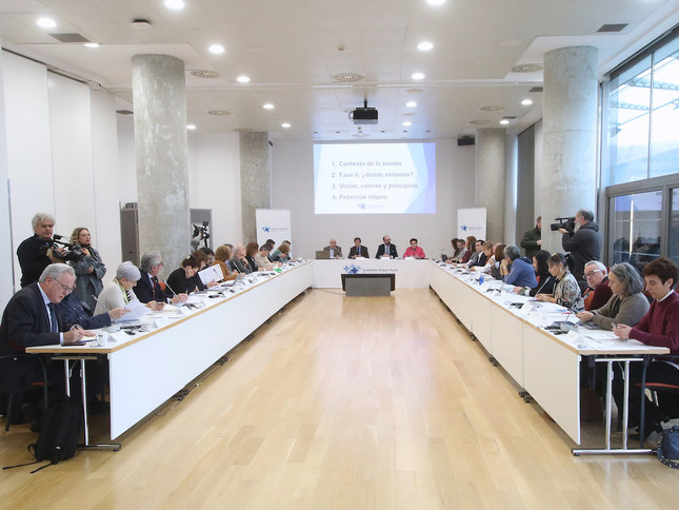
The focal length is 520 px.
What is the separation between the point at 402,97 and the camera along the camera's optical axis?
956 cm

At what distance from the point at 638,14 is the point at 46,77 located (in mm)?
7895

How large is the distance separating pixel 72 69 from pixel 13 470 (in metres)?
6.62

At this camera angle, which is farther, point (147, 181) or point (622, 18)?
point (147, 181)

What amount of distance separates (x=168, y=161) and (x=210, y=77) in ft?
6.64

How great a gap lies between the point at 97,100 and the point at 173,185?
10.5ft

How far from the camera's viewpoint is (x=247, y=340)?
6550 mm

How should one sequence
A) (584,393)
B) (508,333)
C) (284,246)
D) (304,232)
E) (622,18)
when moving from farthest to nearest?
(304,232) > (284,246) > (622,18) > (508,333) > (584,393)

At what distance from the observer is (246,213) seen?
13.0m

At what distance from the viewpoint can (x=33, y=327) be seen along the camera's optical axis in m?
3.40

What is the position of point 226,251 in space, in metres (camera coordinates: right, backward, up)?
(-1.63, -7.57, 0.05)

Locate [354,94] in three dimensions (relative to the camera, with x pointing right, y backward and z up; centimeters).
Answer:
(27, -933, 289)

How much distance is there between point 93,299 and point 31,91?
411 cm

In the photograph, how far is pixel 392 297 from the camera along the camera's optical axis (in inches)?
404

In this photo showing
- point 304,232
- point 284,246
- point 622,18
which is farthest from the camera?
point 304,232

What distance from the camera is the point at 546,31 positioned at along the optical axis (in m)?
6.18

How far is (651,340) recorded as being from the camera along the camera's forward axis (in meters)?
3.10

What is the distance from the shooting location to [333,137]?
14.3m

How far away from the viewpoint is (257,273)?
827cm

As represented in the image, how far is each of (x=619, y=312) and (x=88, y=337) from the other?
3.62 meters

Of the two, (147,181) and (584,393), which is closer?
(584,393)

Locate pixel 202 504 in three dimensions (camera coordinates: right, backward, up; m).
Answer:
(-0.70, -2.69, -1.28)

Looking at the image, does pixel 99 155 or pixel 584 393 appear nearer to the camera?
pixel 584 393
